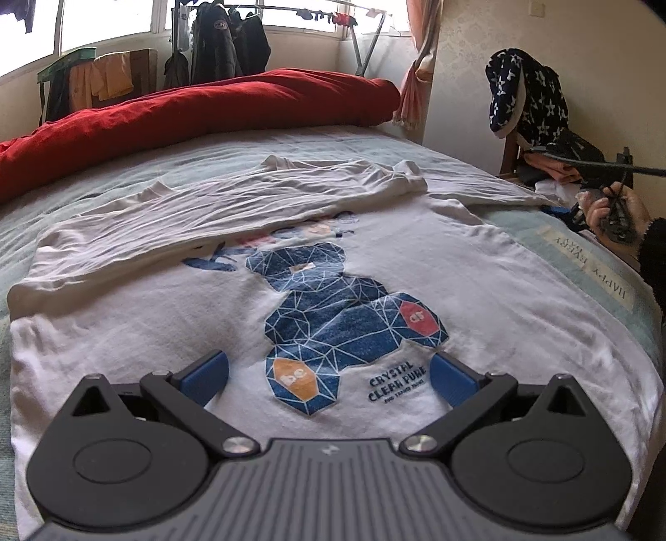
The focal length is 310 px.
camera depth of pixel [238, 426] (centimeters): 11
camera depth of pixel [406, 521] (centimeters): 4
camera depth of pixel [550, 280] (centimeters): 23
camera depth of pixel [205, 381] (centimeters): 10
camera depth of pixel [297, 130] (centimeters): 64
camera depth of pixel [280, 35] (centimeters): 181
